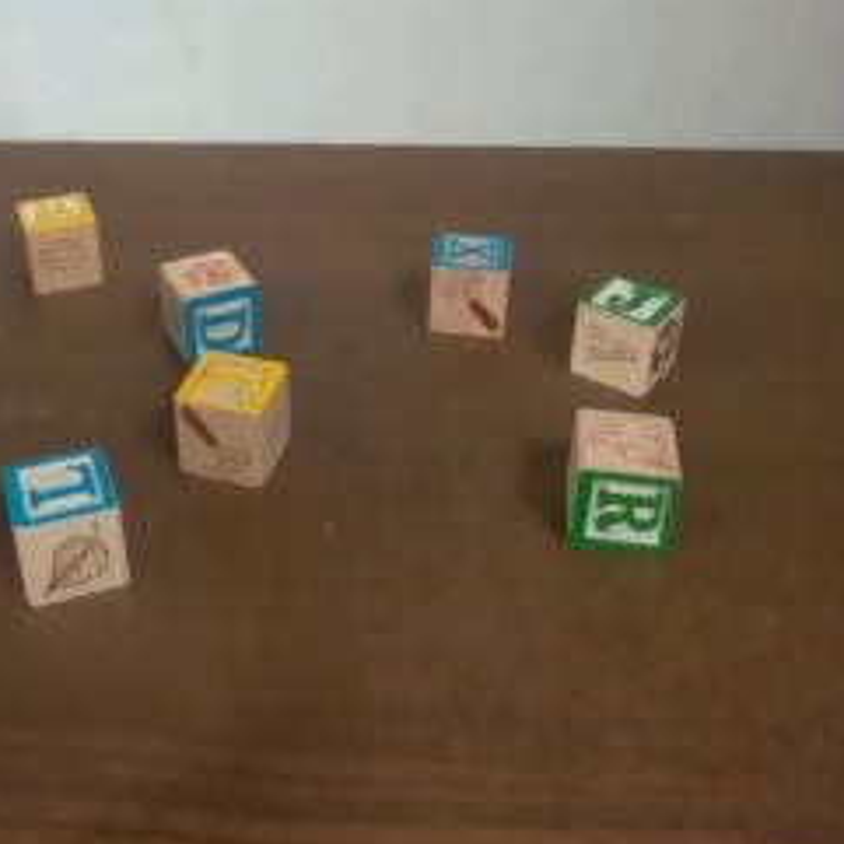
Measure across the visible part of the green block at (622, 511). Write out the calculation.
Real span ≈ 3.2 cm
Opposite edges: (574, 507), (682, 517)
Span in pixels = √((682 - 574)² + (517 - 507)²) = 108 px
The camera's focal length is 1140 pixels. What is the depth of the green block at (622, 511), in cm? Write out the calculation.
Depth = focal length · real span / span in pixels = 1140 · 3.2 / 108 = 33.8 cm
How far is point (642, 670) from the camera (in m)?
0.308
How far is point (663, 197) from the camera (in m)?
0.571
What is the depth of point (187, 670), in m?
0.309
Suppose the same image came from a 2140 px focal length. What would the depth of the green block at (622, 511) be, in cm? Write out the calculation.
Depth = focal length · real span / span in pixels = 2140 · 3.2 / 108 = 63.4 cm
